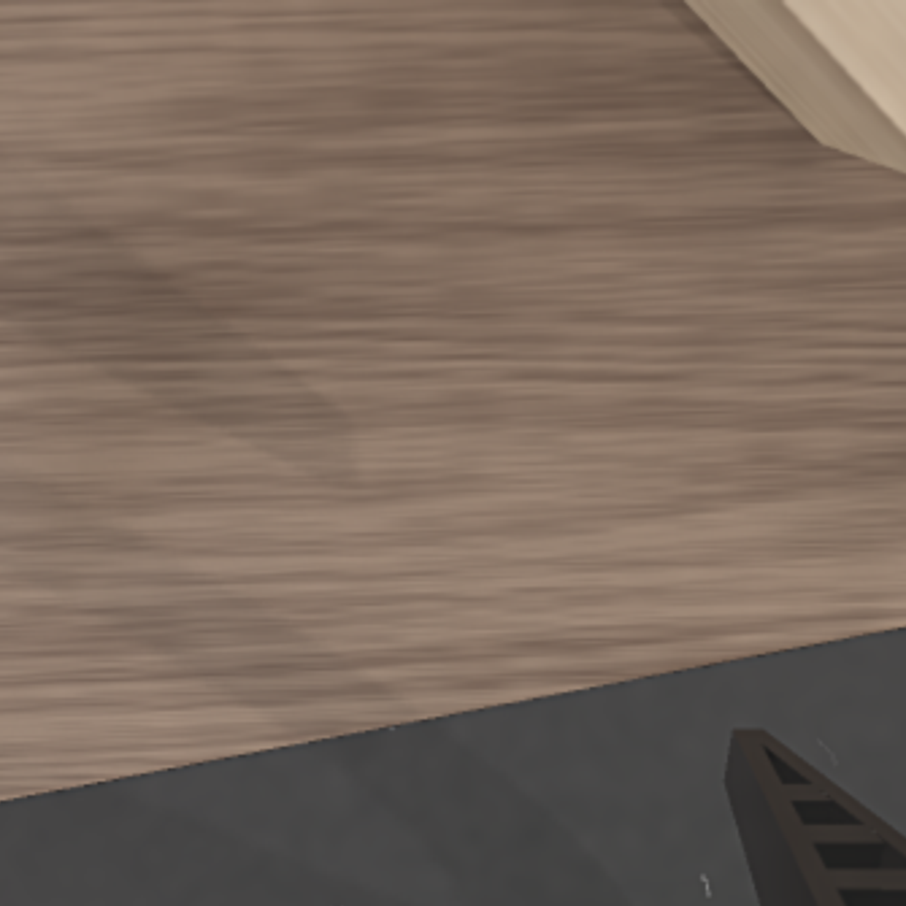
1. Tell me if the tool tip is pointed at the point at (315, 4) with no more than 0.04 metres of miss.
(A) Yes (B) No
(B) No
2. Q: in the end effector's frame, how should the end effector translate to align with the point at (255, 450)?
(A) left 0.008 metres, up 0.025 metres (B) left 0.008 metres, down 0.025 metres
(A) left 0.008 metres, up 0.025 metres
3. How far from the camera would you say the point at (255, 450) is?
(A) 0.112 metres (B) 0.078 metres (C) 0.055 metres (D) 0.160 metres
(A) 0.112 metres
4. In the direction the fingers point, how far is the point at (315, 4) ahead of the jaws?
(A) 0.052 metres (B) 0.032 metres (C) 0.020 metres
(C) 0.020 metres
